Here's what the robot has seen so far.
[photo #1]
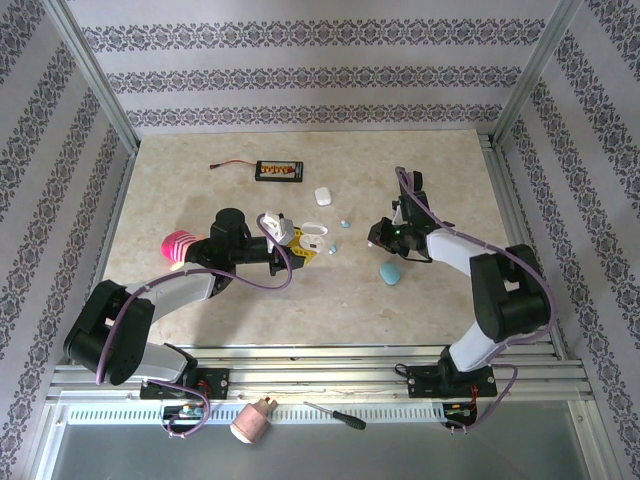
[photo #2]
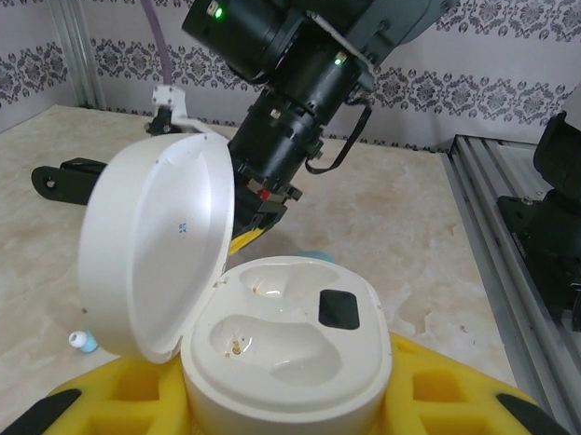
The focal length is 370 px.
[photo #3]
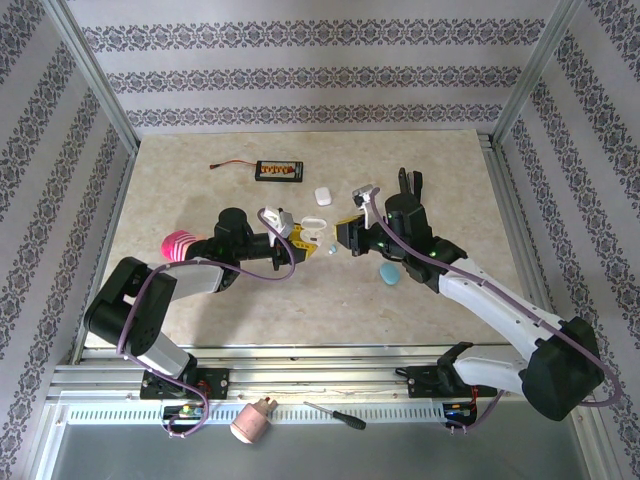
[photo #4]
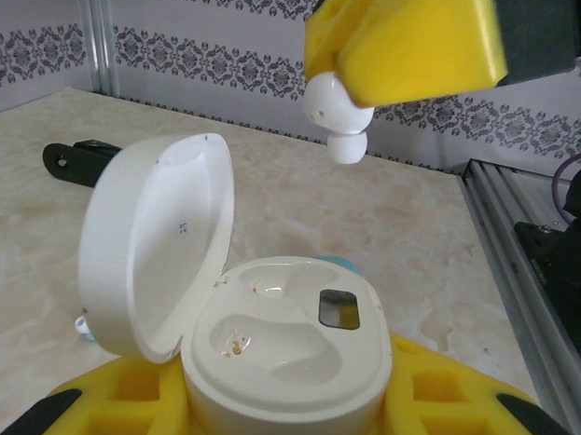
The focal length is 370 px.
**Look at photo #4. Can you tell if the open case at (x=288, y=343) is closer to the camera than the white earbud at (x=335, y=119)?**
yes

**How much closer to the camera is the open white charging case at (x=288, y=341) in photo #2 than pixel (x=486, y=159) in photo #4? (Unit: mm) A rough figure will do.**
595 mm

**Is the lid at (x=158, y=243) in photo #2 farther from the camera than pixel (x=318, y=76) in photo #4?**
no

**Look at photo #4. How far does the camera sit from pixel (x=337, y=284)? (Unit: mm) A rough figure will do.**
88 mm

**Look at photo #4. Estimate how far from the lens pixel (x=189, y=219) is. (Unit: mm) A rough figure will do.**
81 mm

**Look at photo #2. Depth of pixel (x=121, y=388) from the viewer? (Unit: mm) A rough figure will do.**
66 mm

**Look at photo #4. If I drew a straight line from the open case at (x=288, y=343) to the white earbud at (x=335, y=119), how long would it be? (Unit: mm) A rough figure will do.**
60 mm

